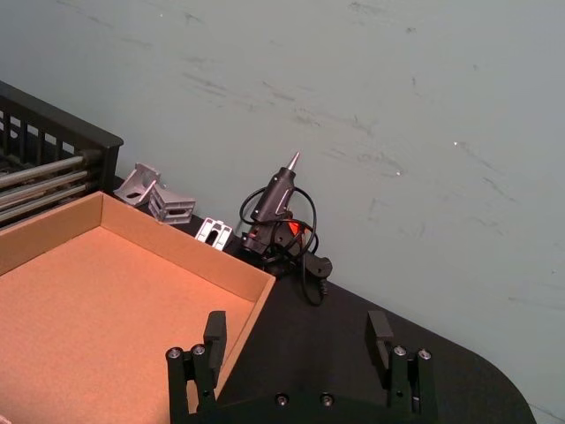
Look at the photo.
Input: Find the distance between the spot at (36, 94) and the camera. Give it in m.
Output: 0.480
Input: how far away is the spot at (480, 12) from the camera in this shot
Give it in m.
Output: 0.309
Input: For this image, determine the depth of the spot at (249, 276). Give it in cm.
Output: 34.0
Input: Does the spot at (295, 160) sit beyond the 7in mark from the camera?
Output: yep
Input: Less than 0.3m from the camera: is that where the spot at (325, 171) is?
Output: nope
